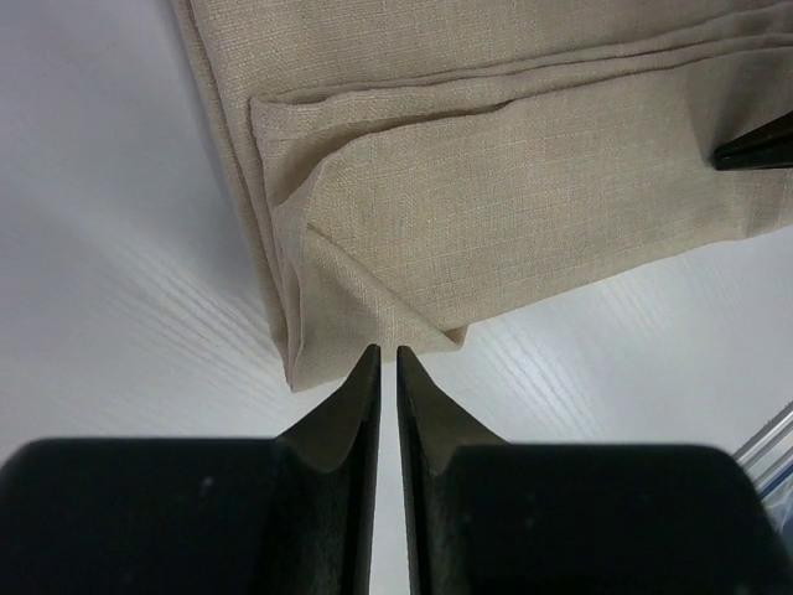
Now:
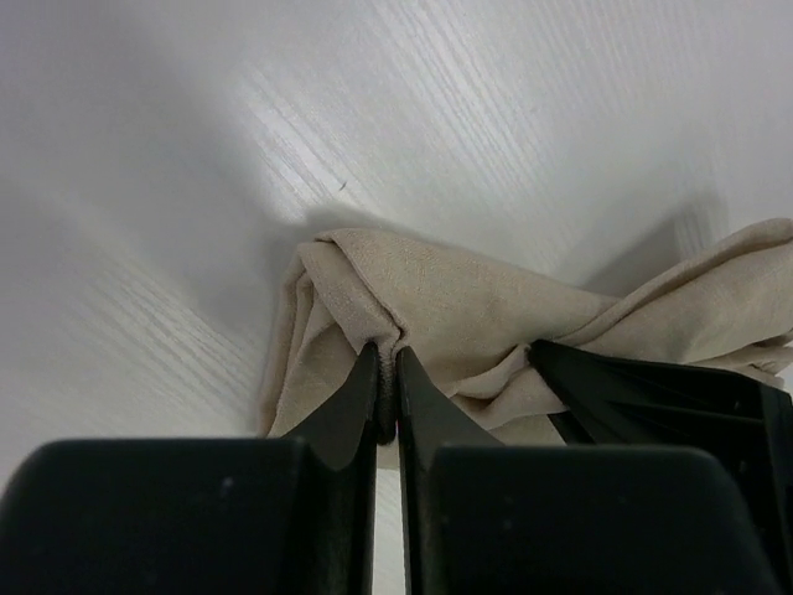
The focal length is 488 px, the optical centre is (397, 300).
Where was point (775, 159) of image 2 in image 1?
out of view
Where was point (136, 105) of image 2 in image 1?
out of view
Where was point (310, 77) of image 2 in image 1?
out of view
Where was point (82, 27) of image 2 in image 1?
out of view
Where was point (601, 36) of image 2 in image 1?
out of view
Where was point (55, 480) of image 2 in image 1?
on the gripper
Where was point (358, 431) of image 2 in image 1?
on the gripper
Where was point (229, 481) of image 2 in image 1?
on the gripper
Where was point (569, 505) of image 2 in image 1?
on the gripper
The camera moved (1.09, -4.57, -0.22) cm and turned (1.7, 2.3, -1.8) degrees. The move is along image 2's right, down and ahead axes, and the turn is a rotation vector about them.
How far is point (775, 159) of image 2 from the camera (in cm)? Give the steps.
Match in image 1: out of view, so can't triangulate
Depth ≈ 22.6 cm
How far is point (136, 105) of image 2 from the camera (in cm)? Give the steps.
Match in image 1: out of view, so can't triangulate
Depth ≈ 12.9 cm
